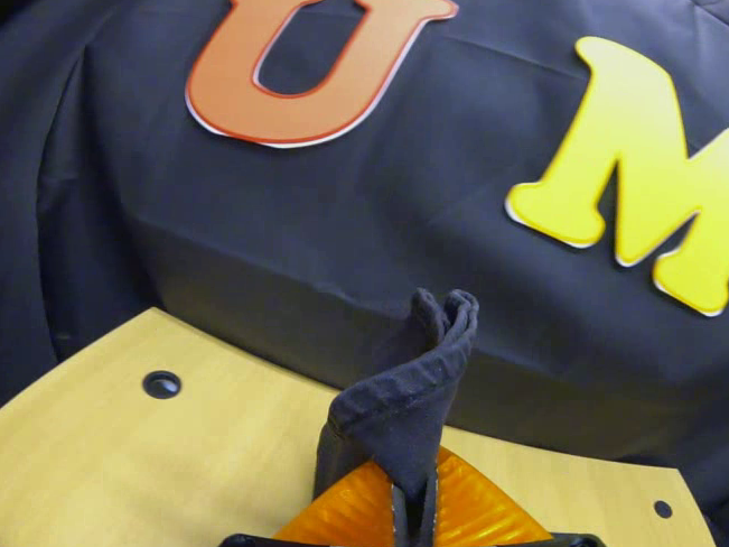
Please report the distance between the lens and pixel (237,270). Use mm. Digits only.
422
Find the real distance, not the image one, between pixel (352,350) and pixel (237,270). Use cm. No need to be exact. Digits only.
18
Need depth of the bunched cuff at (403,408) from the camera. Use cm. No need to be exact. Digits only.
11
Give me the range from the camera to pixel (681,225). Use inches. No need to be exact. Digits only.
11
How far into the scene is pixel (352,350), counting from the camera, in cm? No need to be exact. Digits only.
43
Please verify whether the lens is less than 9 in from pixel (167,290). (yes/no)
No.
